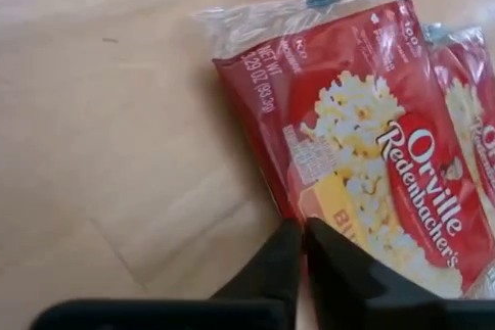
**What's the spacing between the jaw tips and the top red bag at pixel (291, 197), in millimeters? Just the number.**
14

